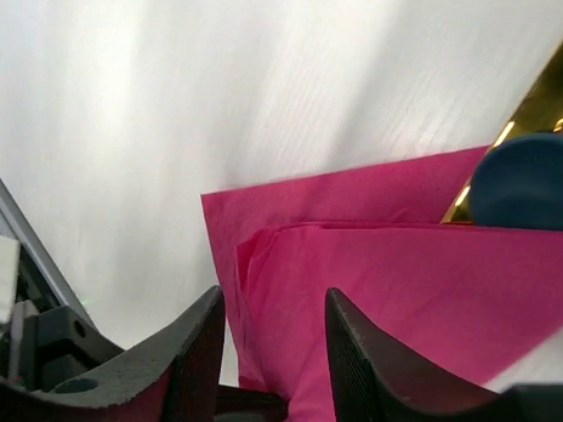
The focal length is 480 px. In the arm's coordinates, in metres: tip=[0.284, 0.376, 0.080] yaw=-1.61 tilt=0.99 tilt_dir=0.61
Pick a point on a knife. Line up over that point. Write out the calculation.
Knife: pixel (544, 110)
Going straight down, the gripper lands at: (378, 268)
Offset right in the picture ≈ 0.057 m
Offset up in the picture ≈ 0.058 m
Picture right, in the arm's axes = (cos(yaw), sin(yaw)) = (cos(-1.61), sin(-1.61)) = (-0.039, -0.999)
Picture up, in the arm's axes = (-sin(yaw), cos(yaw)) = (0.999, -0.039)
Move = offset right × picture right + offset up × picture up = 0.057 × (-0.039, -0.999) + 0.058 × (0.999, -0.039) = (0.056, -0.059) m
New position = tip + move = (0.284, 0.376) + (0.056, -0.059) = (0.340, 0.317) m
Distance to move = √(0.056² + (-0.059)²) = 0.081 m
Lined up before the move (within 0.02 m)? 0.081 ≥ 0.02, so no
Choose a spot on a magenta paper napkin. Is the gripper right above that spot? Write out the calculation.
Magenta paper napkin: pixel (475, 296)
Going straight down, the gripper lands at: (378, 268)
Offset right in the picture ≈ 0.039 m
Offset up in the picture ≈ -0.004 m
Picture right, in the arm's axes = (cos(yaw), sin(yaw)) = (cos(-1.61), sin(-1.61)) = (-0.039, -0.999)
Picture up, in the arm's axes = (-sin(yaw), cos(yaw)) = (0.999, -0.039)
Move = offset right × picture right + offset up × picture up = 0.039 × (-0.039, -0.999) + (-0.004) × (0.999, -0.039) = (-0.006, -0.039) m
New position = tip + move = (0.284, 0.376) + (-0.006, -0.039) = (0.278, 0.337) m
Distance to move = √((-0.006)² + (-0.039)²) = 0.039 m
Lined up (within 0.02 m)? 0.039 ≥ 0.02, so no
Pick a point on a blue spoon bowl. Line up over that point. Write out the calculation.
Blue spoon bowl: pixel (541, 181)
Going straight down, the gripper lands at: (378, 268)
Offset right in the picture ≈ 0.061 m
Offset up in the picture ≈ 0.037 m
Picture right, in the arm's axes = (cos(yaw), sin(yaw)) = (cos(-1.61), sin(-1.61)) = (-0.039, -0.999)
Picture up, in the arm's axes = (-sin(yaw), cos(yaw)) = (0.999, -0.039)
Move = offset right × picture right + offset up × picture up = 0.061 × (-0.039, -0.999) + 0.037 × (0.999, -0.039) = (0.035, -0.062) m
New position = tip + move = (0.284, 0.376) + (0.035, -0.062) = (0.319, 0.314) m
Distance to move = √(0.035² + (-0.062)²) = 0.071 m
Lined up before the move (within 0.02 m)? 0.071 ≥ 0.02, so no
